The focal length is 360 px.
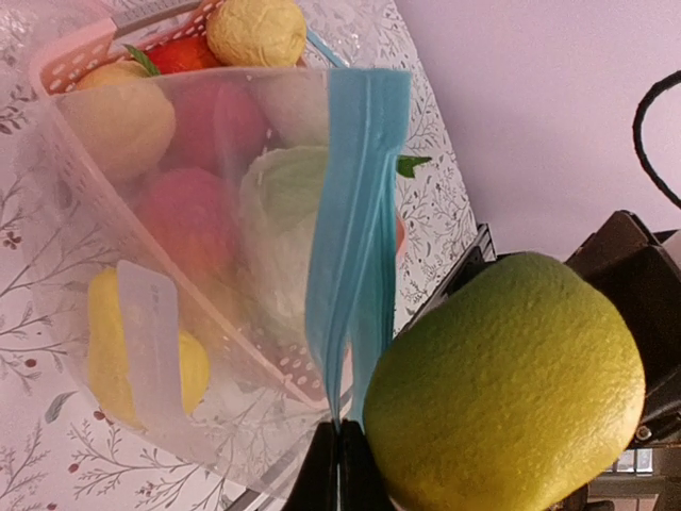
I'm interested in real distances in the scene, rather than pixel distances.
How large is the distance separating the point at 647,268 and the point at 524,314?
0.102 metres

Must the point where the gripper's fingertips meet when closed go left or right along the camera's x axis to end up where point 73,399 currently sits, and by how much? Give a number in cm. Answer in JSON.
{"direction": "left", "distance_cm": 17.7}

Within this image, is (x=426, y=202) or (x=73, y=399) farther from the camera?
(x=426, y=202)

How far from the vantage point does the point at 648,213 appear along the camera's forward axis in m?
0.601

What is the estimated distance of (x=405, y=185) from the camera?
551 millimetres

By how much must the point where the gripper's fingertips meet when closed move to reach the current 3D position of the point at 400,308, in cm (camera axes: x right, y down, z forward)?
(8.7, 2.7, 39.6)

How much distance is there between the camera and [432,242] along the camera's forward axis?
59.3cm

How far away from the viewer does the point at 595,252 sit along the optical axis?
0.111m

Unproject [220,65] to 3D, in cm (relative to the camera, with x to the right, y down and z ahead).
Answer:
(-8.9, -14.1, 24.3)

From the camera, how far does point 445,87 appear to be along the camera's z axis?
737 millimetres

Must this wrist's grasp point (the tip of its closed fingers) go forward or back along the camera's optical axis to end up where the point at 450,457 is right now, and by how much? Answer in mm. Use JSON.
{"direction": "back", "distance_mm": 35}

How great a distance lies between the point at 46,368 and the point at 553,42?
35.32 inches

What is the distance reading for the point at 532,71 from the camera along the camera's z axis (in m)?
0.619

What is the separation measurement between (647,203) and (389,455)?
86.8cm

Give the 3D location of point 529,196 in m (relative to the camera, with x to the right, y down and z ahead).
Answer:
(0.442, -0.125, 0.750)

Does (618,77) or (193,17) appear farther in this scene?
(618,77)

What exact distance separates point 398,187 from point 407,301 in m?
0.168

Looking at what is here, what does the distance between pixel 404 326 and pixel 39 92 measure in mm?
477

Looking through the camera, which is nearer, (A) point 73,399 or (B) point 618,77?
(A) point 73,399

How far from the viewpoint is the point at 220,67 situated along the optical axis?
0.800ft

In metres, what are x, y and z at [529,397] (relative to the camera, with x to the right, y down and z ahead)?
(0.036, 0.027, 0.057)

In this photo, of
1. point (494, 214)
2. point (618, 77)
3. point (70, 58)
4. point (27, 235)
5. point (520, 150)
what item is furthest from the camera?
point (494, 214)

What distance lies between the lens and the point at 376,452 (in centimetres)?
7.1

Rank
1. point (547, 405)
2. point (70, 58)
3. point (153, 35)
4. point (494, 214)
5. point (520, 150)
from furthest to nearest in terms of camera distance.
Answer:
point (494, 214), point (520, 150), point (153, 35), point (70, 58), point (547, 405)

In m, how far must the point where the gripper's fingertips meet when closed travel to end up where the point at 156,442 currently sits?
0.202

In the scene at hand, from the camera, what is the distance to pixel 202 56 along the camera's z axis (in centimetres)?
23.9

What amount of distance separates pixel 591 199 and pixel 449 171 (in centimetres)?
34.3
